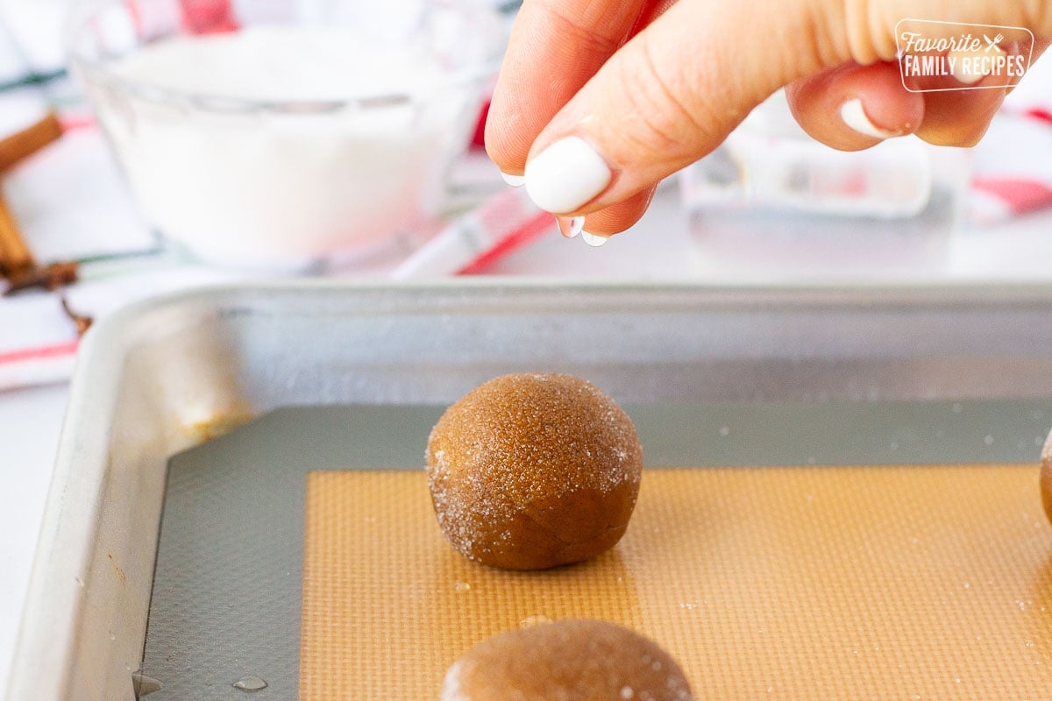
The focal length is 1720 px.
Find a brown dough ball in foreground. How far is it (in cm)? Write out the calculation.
Position in the image: (535, 472)
Edges: (430, 485), (642, 457)
Apparent size = sqrt((642 - 430)^2 + (485 - 457)^2) = 214 px
Actual size ≈ 3.4 cm
Depth = focal length * actual size / apparent size = 1720 * 3.4 / 214 = 27.3 cm
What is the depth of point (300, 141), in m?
0.357
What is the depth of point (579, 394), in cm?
28.0
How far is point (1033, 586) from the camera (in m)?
0.281
